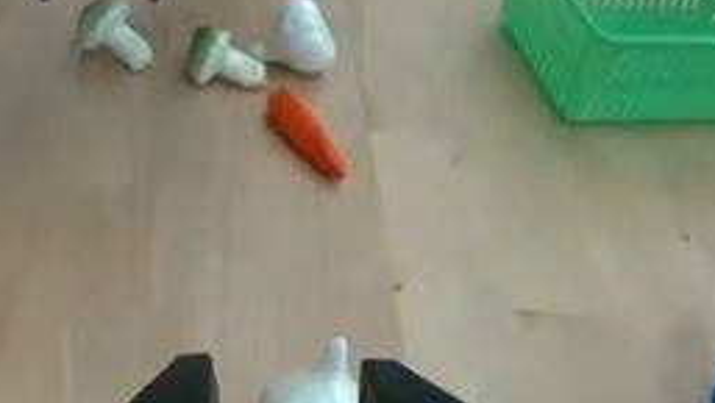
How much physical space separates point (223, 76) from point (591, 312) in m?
0.189

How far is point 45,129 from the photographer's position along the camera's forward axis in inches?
14.54

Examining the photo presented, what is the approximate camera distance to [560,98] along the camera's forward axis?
1.479ft

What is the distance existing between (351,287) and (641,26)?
0.279 m

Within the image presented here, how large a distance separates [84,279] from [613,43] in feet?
0.798

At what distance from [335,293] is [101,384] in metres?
0.097

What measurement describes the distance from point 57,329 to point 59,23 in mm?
185

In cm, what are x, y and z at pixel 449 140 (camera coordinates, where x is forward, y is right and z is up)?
(42.5, 4.0, 2.7)

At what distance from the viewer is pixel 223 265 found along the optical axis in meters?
0.339

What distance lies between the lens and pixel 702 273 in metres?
0.400

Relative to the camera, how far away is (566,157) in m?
0.435

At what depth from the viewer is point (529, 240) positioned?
389 millimetres

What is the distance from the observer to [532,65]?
475 millimetres

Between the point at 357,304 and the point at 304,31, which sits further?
the point at 304,31

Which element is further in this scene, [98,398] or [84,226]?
[84,226]

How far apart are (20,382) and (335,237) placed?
0.137 meters

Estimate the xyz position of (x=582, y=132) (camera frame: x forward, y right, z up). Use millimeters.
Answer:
(453, 104, 32)

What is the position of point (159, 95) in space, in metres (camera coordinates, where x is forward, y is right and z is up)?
(0.402, -0.089, 0.048)

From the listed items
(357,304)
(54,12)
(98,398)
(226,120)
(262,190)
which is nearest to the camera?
(98,398)

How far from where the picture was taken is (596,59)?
42.1 cm

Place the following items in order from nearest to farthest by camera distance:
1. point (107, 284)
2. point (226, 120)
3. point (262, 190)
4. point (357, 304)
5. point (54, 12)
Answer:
point (107, 284), point (357, 304), point (262, 190), point (226, 120), point (54, 12)

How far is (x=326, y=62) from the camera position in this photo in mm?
433

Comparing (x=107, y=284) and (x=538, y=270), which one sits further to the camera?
(x=538, y=270)
